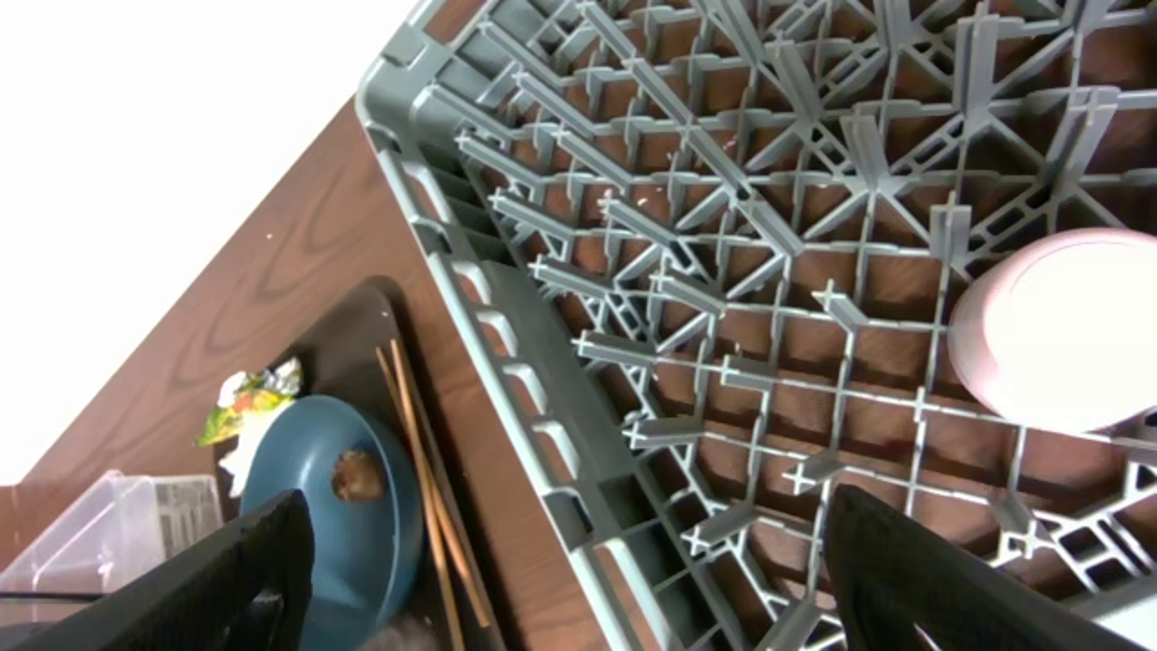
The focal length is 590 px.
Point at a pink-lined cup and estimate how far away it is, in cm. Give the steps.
Position in the image: (1060, 326)
Opposite edges: (1052, 235), (1052, 431)
Size in the image = 431 - 235 = 196 px
Actual size: about 6.6 cm
Depth = focal length * actual size / size in the image = 590 * 6.6 / 196 = 19.9 cm
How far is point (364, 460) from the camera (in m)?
0.465
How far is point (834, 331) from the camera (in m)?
0.313
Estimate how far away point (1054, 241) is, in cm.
18.6
